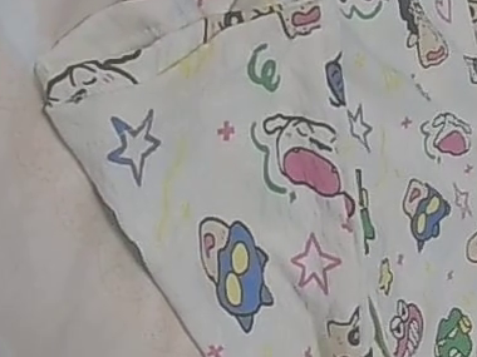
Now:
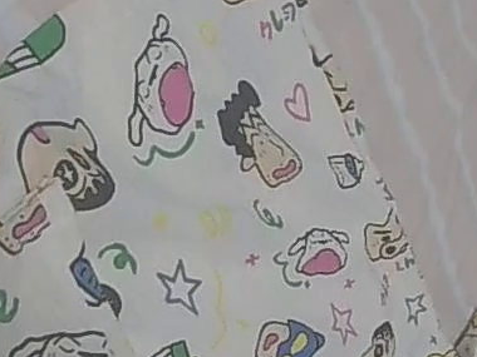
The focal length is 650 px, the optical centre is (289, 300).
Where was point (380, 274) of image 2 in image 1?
out of view
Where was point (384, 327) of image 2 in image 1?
out of view
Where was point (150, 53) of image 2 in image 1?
out of view
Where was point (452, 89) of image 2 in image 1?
out of view
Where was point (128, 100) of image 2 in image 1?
out of view
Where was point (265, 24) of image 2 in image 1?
out of view
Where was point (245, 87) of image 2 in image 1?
out of view
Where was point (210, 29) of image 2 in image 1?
out of view
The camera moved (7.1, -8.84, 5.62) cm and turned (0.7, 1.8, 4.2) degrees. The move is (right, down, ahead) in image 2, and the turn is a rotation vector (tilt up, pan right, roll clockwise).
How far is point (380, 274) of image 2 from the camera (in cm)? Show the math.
Same point in image 1: out of view, so can't triangulate
Estimated depth ≈ 44.3 cm
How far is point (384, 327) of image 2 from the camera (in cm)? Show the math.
Same point in image 1: out of view, so can't triangulate
Estimated depth ≈ 44.3 cm
